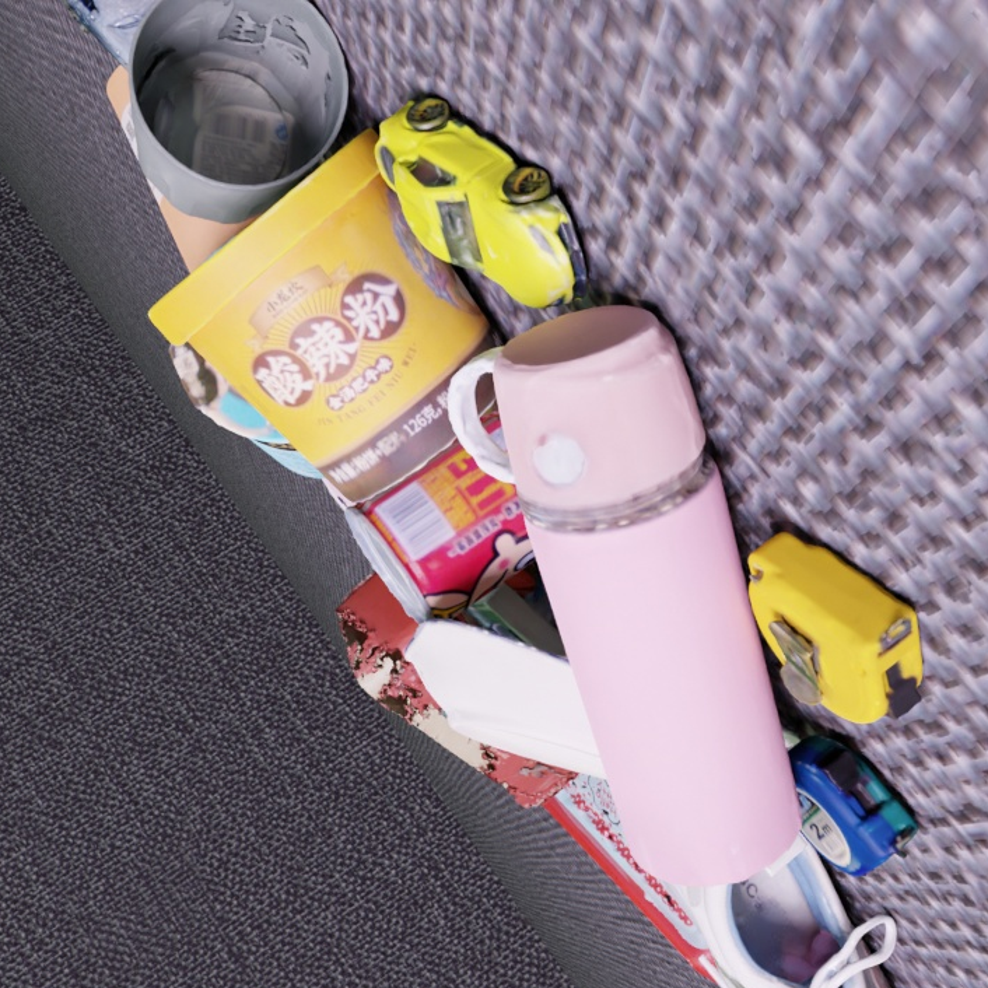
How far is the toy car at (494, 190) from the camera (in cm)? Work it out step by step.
Edges: (378, 133), (587, 279)
True size ≈ 8.7 cm
Size in pixels = √((587 - 378)² + (279 - 133)²) = 255 px
Focal length ≈ 1280 px
Depth = focal length × true size / size in pixels = 1280 × 8.7 / 255 = 43.7 cm
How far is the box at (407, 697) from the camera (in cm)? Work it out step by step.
Edges: (342, 601), (543, 804)
True size ≈ 16.9 cm
Size in pixels = √((543 - 342)² + (804 - 601)²) = 286 px
Depth = focal length × true size / size in pixels = 1280 × 16.9 / 286 = 75.6 cm
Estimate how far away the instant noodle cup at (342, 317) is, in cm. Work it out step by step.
Edges: (254, 220), (446, 450)
True size ≈ 12.4 cm
Size in pixels = √((446 - 254)² + (450 - 220)²) = 300 px
Depth = focal length × true size / size in pixels = 1280 × 12.4 / 300 = 52.9 cm
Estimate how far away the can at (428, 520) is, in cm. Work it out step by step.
Edges: (376, 572), (514, 488)
True size ≈ 7.1 cm
Size in pixels = √((514 - 376)² + (572 - 488)²) = 162 px
Depth = focal length × true size / size in pixels = 1280 × 7.1 / 162 = 56.1 cm
